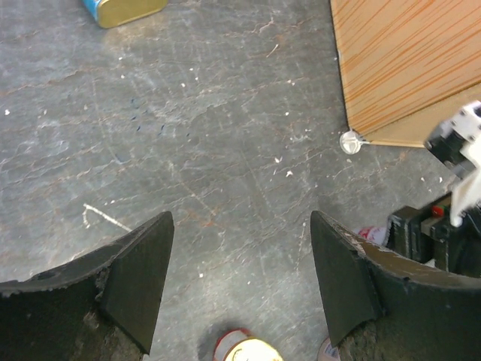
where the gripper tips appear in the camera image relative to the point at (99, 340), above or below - above
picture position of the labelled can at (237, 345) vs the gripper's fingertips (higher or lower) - lower
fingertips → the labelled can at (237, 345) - 20.8 centimetres
